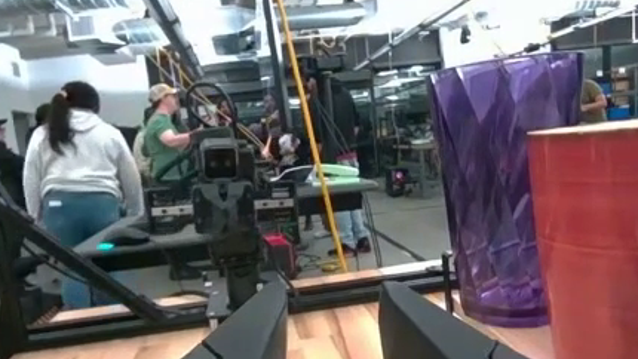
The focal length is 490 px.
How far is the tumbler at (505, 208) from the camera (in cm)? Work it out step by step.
Actual size ≈ 16.0 cm
Opposite edges: (505, 60), (505, 327)
Size in pixels = 327 - 60 = 267 px
Distance = focal length × actual size / size in pixels = 490 × 16.0 / 267 = 29.4 cm
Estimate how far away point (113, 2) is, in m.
3.84
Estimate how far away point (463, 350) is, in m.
0.07
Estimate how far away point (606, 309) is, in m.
0.21
